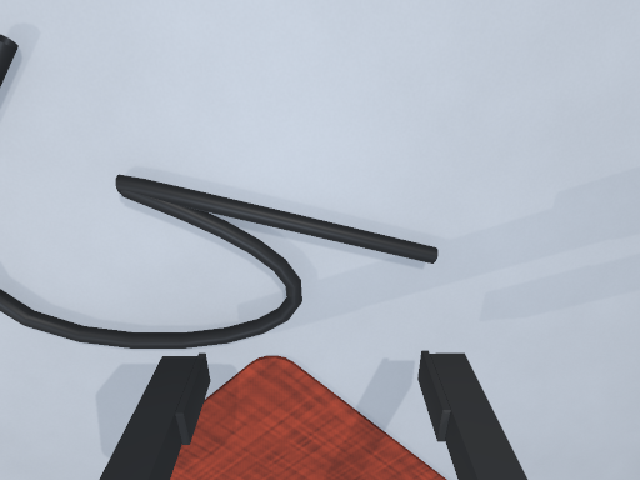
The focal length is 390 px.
**Could you estimate how far the point at <521, 155> is from the camera? Reply in plain English.**
The depth of the point at <521, 155> is 12.4 centimeters.

**Which one is more distant from the lens: the point at <634, 229> or the point at <324, 18>? Reply in plain English.**
As for the point at <634, 229> and the point at <324, 18>, the farther away is the point at <634, 229>.

**Estimate how far from the lens the point at <393, 140> is. Reply in plain English.**
The estimated depth of the point at <393, 140> from the camera is 11.9 centimeters.

**What is the depth value of the point at <268, 151>? Reply in plain English.**
In this image, the depth of the point at <268, 151> is roughly 11.9 centimeters.

